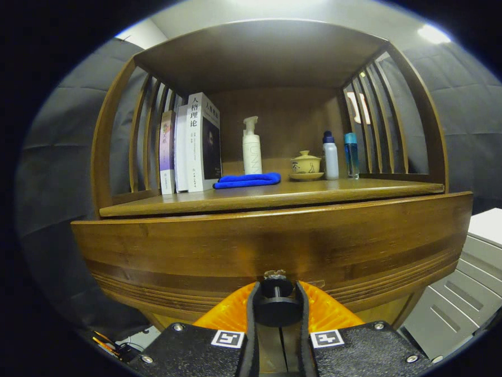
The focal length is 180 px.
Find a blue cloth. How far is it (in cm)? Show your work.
Location: (247, 180)
Edge pixels: (214, 183), (280, 177)
Size in the image = √((280 - 214)² + (183 - 177)²) = 66 px
Actual size ≈ 14.4 cm
Distance from the camera = focal length · actual size / size in the image = 180 · 14.4 / 66 = 39.3 cm
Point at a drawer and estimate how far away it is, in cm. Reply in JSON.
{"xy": [273, 246], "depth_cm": 14.7}
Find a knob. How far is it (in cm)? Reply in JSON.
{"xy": [276, 304], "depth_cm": 11.4}
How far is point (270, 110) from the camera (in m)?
0.488
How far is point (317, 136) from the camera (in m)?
0.513
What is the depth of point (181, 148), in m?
0.346
